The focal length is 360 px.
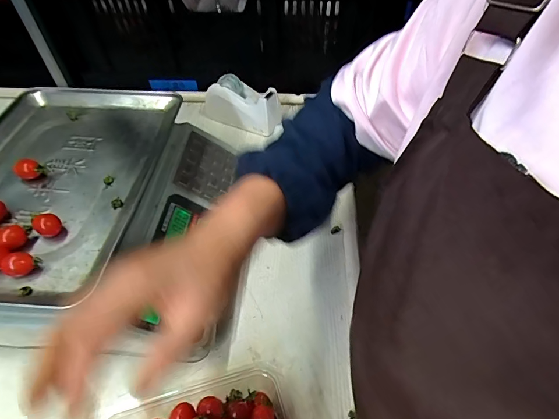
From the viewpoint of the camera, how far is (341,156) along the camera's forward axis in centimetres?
35.6

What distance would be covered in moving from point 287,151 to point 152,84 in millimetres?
542

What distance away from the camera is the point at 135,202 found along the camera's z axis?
1.360 ft

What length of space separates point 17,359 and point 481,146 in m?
0.496

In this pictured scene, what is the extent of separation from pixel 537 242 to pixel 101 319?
0.233 meters

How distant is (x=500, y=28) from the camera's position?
0.209 m

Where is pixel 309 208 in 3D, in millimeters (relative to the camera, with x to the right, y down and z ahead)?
(28, -1, 333)

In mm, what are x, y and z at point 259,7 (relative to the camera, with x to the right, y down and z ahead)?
(-38, -385, 689)

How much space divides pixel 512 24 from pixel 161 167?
0.390 metres

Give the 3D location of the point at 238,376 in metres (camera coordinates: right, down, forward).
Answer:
(-0.045, 0.183, 0.395)

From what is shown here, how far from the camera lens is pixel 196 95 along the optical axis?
29.54 inches

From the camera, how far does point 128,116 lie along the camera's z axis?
1.662ft

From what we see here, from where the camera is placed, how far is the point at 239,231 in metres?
0.276

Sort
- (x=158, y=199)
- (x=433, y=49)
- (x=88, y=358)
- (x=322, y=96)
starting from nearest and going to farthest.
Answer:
(x=88, y=358) → (x=433, y=49) → (x=322, y=96) → (x=158, y=199)

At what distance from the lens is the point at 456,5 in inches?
9.58

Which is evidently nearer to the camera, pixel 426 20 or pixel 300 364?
pixel 426 20

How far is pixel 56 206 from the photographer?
39.4 cm

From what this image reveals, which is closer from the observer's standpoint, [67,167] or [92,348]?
[92,348]

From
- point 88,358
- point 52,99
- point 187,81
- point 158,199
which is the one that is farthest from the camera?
point 187,81

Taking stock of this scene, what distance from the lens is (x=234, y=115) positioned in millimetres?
671

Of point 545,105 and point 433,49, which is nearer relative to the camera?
point 545,105

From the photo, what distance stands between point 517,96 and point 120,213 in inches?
14.46

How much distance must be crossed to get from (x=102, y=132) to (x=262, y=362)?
360mm
